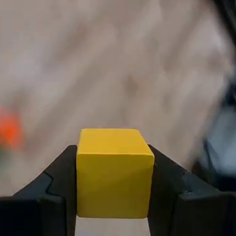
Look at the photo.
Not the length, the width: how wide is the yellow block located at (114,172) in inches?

Roughly 1.1 inches.

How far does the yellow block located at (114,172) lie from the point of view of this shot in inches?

I'd say 3.2 inches.

